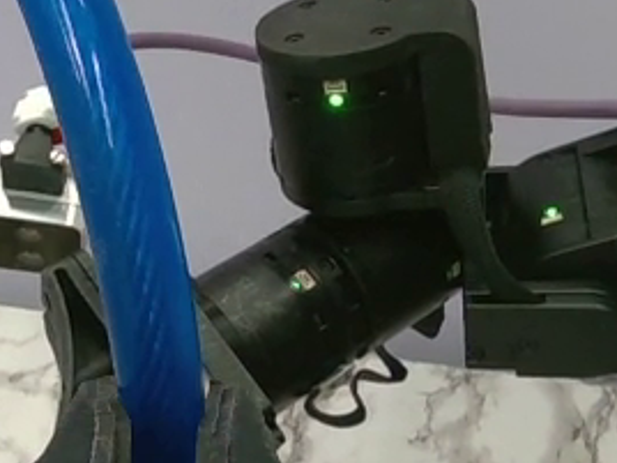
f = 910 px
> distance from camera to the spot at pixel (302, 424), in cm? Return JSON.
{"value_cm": 69.3}
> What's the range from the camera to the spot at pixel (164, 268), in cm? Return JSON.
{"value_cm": 11.6}
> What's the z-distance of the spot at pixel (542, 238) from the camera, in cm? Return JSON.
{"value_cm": 31.5}
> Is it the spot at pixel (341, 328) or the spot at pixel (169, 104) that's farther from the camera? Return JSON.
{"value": "spot at pixel (169, 104)"}
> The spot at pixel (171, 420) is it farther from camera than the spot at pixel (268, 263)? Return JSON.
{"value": false}
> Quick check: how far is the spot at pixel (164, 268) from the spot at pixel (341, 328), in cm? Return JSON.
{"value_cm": 19.8}
